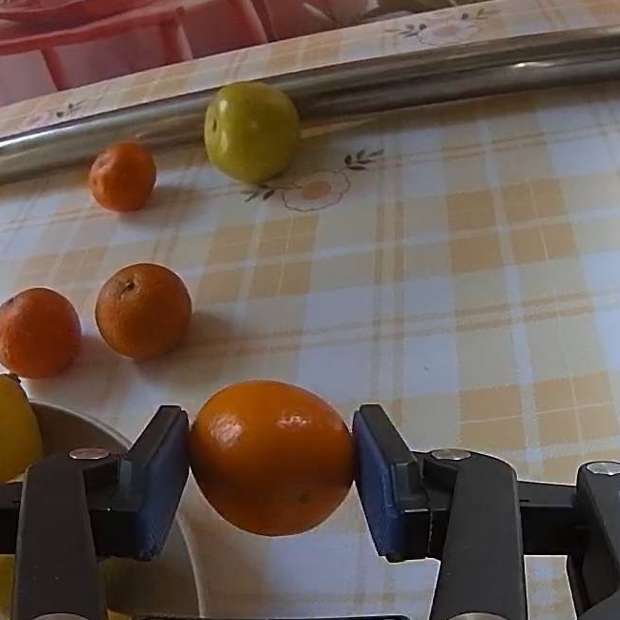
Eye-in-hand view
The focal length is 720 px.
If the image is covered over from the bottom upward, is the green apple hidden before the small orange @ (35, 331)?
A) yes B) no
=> B)
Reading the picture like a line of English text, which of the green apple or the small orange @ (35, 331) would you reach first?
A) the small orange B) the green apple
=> A)
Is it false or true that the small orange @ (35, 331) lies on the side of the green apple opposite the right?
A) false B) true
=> B)
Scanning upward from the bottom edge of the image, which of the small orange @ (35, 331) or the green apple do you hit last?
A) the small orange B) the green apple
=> B)
